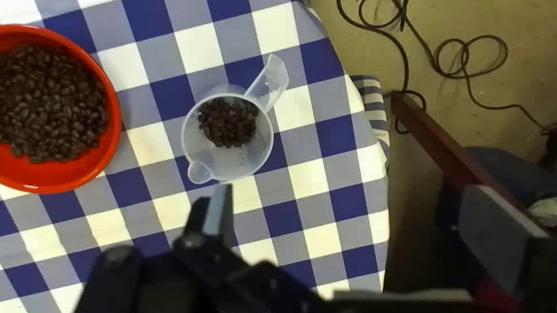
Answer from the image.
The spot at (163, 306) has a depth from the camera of 11.3 centimetres.
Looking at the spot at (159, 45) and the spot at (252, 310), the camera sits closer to the spot at (252, 310).
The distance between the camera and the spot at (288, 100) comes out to 44.5 centimetres.
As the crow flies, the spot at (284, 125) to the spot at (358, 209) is 13.8 centimetres.
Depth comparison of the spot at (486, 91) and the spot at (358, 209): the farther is the spot at (486, 91).
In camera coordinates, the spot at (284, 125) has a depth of 45.5 centimetres.
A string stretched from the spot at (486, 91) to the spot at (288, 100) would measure 108.9 centimetres.
